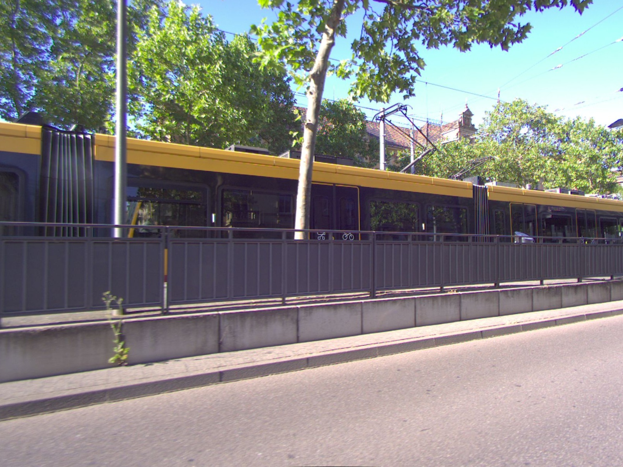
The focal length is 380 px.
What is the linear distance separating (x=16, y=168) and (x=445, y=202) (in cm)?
1029

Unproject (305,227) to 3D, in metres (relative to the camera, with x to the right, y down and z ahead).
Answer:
(-0.09, -0.09, 6.02)

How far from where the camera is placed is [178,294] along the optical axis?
4437 millimetres

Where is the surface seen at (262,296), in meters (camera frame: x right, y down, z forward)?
(-0.64, 0.80, 5.08)

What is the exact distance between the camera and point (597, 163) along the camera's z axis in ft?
93.4

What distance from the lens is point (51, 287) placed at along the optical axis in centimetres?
391

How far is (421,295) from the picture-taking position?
5.92 m

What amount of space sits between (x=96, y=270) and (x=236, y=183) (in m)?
4.81

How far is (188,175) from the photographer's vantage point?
26.8 feet

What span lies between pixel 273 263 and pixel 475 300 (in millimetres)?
3733

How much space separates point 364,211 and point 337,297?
7.85 meters

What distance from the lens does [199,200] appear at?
8.11 m

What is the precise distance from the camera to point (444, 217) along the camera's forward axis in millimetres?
14699

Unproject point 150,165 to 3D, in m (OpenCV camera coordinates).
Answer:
(-3.17, -1.30, 7.84)

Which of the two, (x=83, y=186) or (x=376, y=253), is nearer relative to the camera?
(x=376, y=253)

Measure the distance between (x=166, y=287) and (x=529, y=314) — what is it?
599 centimetres

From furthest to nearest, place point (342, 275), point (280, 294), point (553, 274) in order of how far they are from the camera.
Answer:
point (553, 274) > point (342, 275) > point (280, 294)

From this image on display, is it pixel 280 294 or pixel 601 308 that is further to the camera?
pixel 601 308

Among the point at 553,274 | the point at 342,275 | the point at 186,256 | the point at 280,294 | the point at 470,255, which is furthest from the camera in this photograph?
the point at 553,274

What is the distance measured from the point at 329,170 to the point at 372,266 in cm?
457

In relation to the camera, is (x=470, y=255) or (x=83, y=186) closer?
(x=470, y=255)

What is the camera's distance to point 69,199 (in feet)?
23.7

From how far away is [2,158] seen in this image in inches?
269
